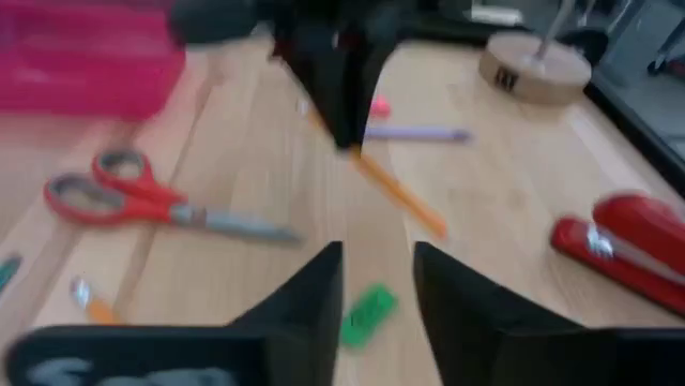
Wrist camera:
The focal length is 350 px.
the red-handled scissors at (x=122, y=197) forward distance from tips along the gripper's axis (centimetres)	14.0
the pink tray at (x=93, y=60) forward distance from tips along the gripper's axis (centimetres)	31.5
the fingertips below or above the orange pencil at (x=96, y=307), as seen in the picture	above
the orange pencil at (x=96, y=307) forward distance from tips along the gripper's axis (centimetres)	7.1
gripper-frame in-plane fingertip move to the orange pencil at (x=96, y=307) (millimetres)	left: 157 and down: 78
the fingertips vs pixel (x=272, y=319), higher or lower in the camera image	higher
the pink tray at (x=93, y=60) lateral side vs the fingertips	left
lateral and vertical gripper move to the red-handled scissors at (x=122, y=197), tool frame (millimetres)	left: 173 and down: 35
